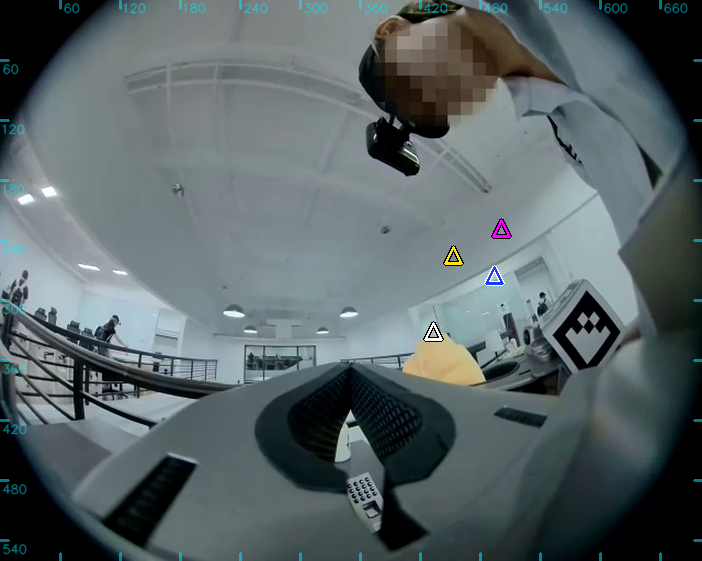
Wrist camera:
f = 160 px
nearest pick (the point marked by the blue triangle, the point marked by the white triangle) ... point marked by the blue triangle
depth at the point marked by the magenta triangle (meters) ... 2.17
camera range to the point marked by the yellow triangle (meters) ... 2.99
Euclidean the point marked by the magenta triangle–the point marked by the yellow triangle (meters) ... 1.04
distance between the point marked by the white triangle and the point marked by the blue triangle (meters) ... 2.49
